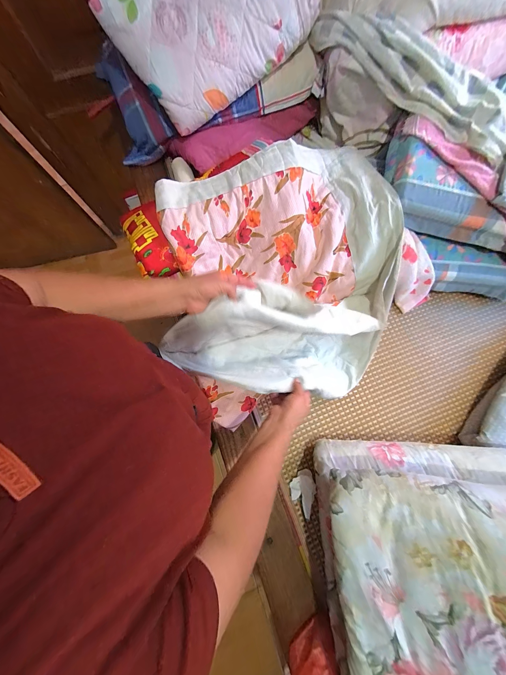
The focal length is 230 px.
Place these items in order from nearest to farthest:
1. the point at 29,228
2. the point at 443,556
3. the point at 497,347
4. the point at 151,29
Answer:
1. the point at 443,556
2. the point at 151,29
3. the point at 497,347
4. the point at 29,228

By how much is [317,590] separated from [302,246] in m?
0.79

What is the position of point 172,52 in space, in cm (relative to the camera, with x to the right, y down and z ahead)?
(-18.8, -67.1, 53.1)

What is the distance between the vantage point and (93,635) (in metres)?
0.13

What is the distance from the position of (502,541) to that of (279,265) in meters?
0.60

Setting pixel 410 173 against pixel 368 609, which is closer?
pixel 368 609

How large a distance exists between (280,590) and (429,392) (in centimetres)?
60.6

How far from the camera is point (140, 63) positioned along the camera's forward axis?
55.0 centimetres

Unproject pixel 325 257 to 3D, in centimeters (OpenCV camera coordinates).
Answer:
(18.2, -20.1, 58.6)

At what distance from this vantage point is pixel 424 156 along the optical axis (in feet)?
1.77

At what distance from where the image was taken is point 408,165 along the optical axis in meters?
0.54

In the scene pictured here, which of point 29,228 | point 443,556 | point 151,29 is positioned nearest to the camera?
point 443,556

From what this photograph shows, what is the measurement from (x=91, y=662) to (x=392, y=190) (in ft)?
2.58

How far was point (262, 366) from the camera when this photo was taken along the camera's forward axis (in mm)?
553

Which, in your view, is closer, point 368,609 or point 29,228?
point 368,609

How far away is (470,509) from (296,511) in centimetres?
34.6

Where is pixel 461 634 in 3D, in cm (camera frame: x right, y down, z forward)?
(28.8, 41.1, 34.2)

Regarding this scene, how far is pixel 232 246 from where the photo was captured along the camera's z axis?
589 millimetres

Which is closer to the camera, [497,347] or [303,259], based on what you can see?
[303,259]

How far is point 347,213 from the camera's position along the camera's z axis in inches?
23.03

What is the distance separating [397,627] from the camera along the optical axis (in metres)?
0.37

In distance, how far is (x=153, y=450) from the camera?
21.7 centimetres

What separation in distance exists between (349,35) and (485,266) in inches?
25.96
